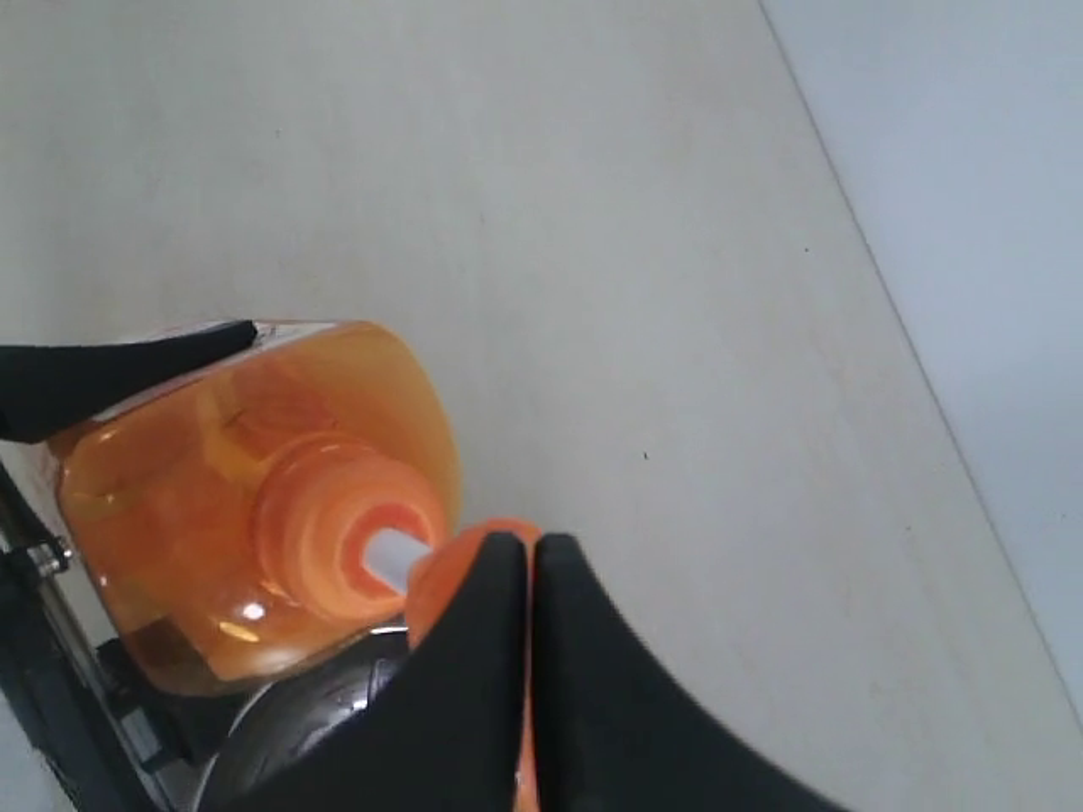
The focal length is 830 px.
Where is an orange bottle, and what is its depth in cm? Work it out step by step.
Location: (224, 506)
Edges: (212, 369), (335, 650)
Size in pixels = sqrt((335 - 212)^2 + (650 - 369)^2) = 307 px
True size ≈ 7.4 cm
Distance from the camera = focal length * true size / size in pixels = 830 * 7.4 / 307 = 20.0 cm
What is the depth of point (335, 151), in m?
0.445
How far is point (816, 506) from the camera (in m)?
0.438
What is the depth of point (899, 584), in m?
0.434
